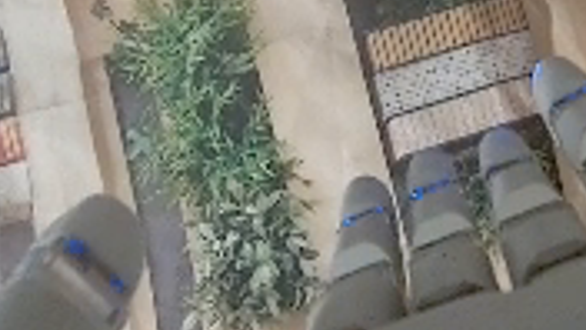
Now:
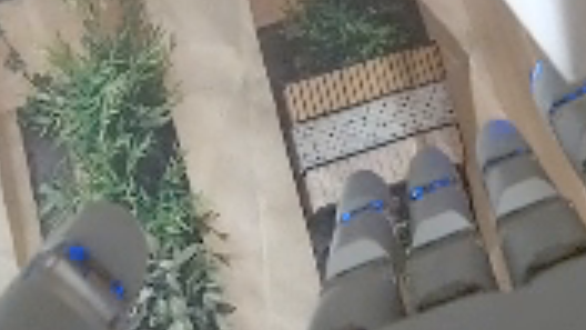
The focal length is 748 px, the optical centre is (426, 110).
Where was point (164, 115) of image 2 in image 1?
[249, 62]
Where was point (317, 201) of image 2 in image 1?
[400, 149]
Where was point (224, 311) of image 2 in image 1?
[308, 256]
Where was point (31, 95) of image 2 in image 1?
[118, 41]
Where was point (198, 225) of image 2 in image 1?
[282, 171]
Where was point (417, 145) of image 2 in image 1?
[499, 94]
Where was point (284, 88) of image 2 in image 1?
[367, 37]
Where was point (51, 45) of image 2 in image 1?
out of view
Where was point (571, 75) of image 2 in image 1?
out of view
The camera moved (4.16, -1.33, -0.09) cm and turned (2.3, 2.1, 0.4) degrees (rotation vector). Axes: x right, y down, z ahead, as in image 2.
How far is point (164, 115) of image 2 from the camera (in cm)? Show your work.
Same point in image 1: (249, 62)
Lens distortion: small
Without the rotation = (249, 62) rotated by (-2.3, -2.1, -0.4) degrees = (220, 93)
Shift in x = 220 - 164 = 56 px
Pixels from centre = 220 - 426 = -206 px
Depth = (focal length × move right - pixels from centre × move ahead) / shift = (748 × 4.16 - (-206) × (-0.09)) / 56 = (3111.68 - 18.54) / 56 = 3093.14 / 56 = 55.2 cm
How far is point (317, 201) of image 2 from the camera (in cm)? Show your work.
Same point in image 1: (400, 149)
Lens distortion: small, but non-square pixels can throw off triangulation
Estimated depth ≈ 55.1 cm
